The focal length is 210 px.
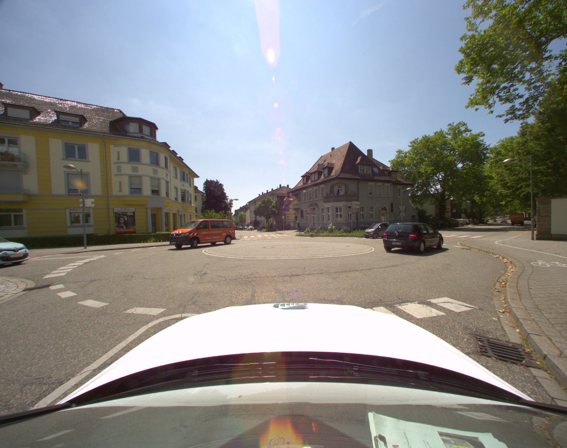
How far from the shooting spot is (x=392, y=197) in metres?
38.5

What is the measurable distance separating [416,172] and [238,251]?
43.4 meters

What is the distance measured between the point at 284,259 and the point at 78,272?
7.27 m

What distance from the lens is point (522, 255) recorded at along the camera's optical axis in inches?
327

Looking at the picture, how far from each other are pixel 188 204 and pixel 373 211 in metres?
30.9

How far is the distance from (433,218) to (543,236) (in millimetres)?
34816

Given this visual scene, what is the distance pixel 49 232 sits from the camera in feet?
66.8

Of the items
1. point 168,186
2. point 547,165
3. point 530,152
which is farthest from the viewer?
point 168,186

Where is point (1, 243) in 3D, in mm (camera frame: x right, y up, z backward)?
(-12148, -870, -9023)

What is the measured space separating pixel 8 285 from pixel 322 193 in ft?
110

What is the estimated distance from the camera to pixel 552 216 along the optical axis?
45.4ft

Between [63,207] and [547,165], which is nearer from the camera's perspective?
[547,165]

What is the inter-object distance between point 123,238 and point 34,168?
456 inches

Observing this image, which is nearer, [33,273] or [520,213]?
[33,273]

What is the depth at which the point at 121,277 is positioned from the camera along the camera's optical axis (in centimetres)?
651

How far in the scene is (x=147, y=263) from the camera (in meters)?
8.79

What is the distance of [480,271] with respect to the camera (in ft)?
20.5

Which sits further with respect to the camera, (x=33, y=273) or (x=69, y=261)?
(x=69, y=261)

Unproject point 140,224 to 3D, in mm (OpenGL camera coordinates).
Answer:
(-16505, -196, -23767)

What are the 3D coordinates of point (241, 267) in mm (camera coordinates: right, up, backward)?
(-1534, -1472, -7067)

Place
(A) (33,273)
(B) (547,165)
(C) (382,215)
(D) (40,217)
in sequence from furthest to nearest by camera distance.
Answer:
(C) (382,215) > (D) (40,217) > (B) (547,165) > (A) (33,273)

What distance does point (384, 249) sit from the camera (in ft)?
34.8

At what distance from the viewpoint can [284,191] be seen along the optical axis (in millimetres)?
75466
